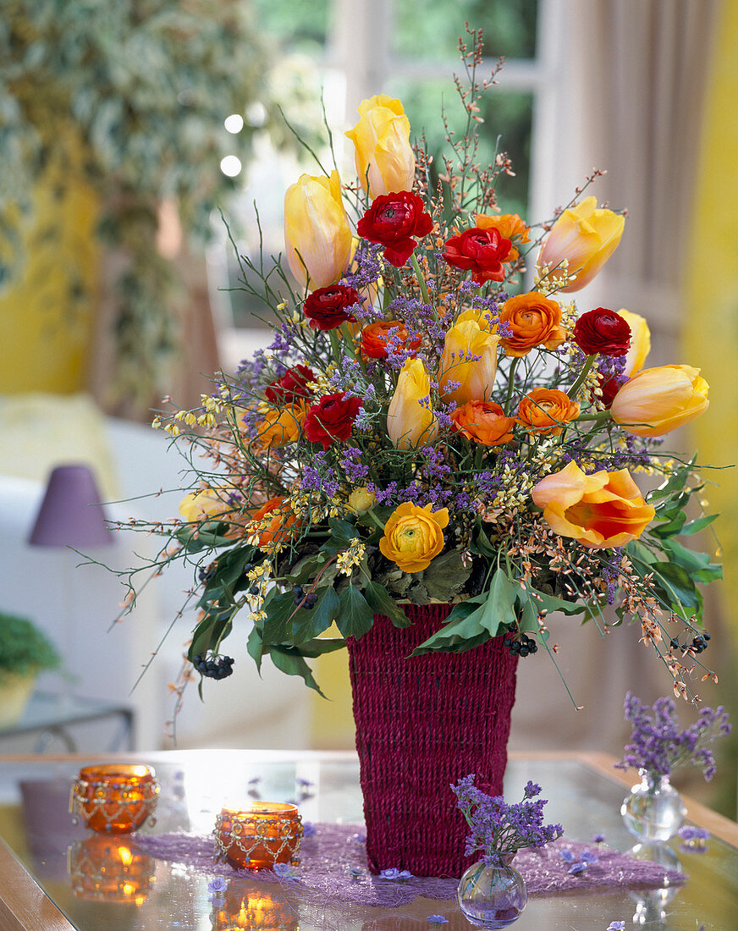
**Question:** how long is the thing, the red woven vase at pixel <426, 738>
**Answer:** 0.7 ft

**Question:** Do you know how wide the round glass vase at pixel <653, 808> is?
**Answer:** 0.2 ft

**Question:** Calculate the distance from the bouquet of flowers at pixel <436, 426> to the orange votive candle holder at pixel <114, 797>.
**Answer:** 1.4 ft

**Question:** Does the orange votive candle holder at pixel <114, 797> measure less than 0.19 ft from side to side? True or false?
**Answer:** false

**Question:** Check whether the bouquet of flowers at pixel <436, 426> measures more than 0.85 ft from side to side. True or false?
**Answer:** true

